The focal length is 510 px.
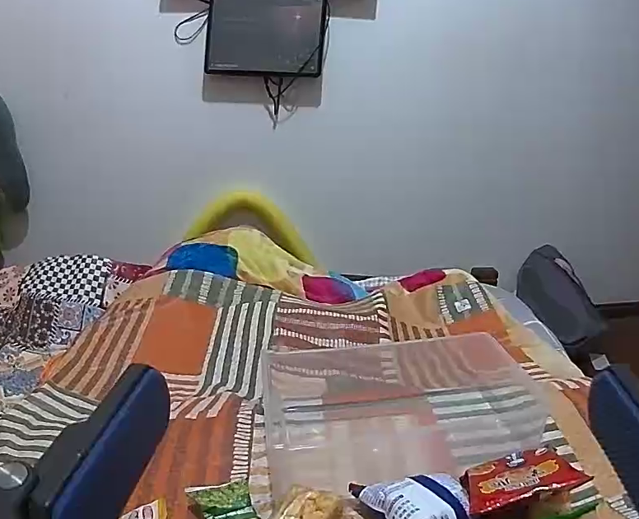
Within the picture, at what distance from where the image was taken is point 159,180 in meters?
1.761

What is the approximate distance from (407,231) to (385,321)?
1059mm

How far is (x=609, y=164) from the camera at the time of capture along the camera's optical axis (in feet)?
6.133

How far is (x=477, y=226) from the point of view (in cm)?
191.3

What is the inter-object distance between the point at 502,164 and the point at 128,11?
4.984 ft

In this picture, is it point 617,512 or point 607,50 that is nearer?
point 617,512

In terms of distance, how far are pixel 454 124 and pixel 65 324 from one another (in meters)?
1.454

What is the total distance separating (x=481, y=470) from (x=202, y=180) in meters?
1.562

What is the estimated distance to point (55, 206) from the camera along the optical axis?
69.06 inches

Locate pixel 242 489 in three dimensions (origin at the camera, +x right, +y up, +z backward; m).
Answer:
(-0.072, -0.204, -0.414)

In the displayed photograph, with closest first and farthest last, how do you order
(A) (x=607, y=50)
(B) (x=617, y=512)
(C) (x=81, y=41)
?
(B) (x=617, y=512) → (C) (x=81, y=41) → (A) (x=607, y=50)

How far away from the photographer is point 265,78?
168.0cm

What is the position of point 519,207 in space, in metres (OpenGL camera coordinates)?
(0.794, 0.204, -1.900)

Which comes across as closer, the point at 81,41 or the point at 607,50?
the point at 81,41

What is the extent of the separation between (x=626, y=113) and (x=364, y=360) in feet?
6.272

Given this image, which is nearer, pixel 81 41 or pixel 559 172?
pixel 81 41

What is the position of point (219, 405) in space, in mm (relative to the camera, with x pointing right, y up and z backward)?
(-120, -172, -574)

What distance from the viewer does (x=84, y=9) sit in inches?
60.52

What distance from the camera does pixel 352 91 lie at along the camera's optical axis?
5.625 feet

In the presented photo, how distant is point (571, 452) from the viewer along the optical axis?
1.445ft

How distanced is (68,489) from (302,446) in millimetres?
434

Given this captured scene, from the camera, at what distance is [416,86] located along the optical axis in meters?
1.723

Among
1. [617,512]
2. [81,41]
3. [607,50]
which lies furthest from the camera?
[607,50]
